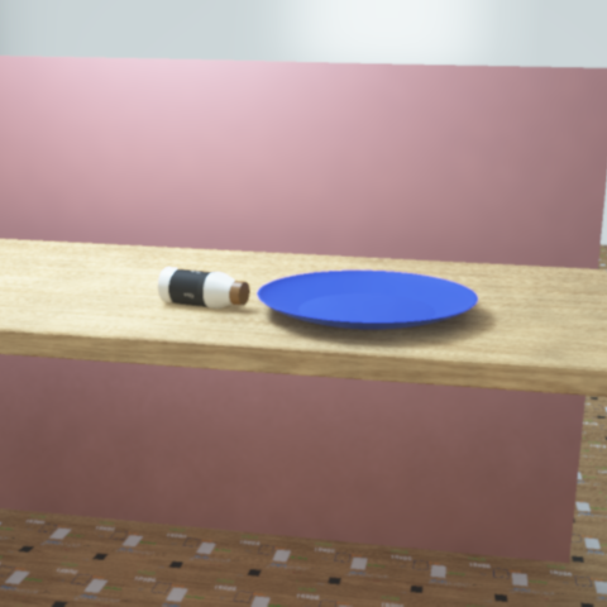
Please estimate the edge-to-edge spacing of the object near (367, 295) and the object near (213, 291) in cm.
1
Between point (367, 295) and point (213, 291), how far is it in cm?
21
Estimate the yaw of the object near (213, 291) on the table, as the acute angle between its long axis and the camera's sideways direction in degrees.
24
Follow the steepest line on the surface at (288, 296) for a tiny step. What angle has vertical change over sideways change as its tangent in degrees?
20
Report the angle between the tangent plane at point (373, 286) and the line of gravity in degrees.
70
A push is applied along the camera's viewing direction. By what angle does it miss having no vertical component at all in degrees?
14
